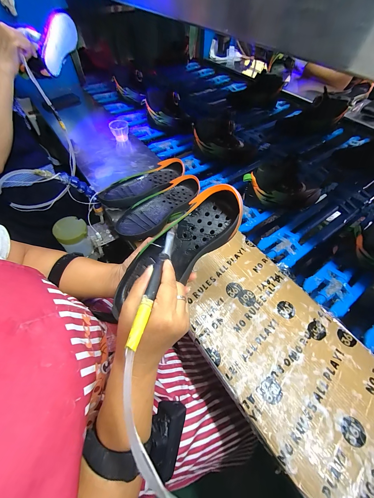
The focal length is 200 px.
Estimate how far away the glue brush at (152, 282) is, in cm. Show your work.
Edge pixels: (176, 224), (129, 350)
Real size parallel to the image plane ~ 15.9 cm
Size in the image = sqrt((176 - 129)**2 + (350 - 224)**2) = 134 px
Depth = focal length * real size / size in the image = 200 * 15.9 / 134 = 23.7 cm
